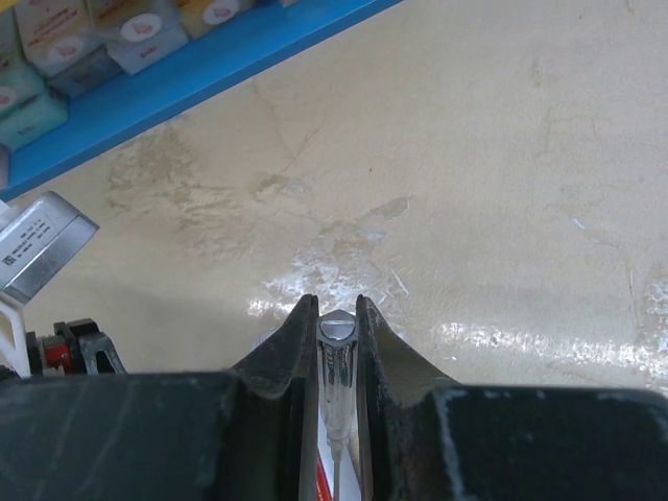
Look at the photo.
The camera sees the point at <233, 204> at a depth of 324 mm.
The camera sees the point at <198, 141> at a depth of 355 mm.
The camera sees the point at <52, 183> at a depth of 392 mm.
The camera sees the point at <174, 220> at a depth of 335 mm.
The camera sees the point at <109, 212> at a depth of 360 mm.
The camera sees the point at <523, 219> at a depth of 258 mm.
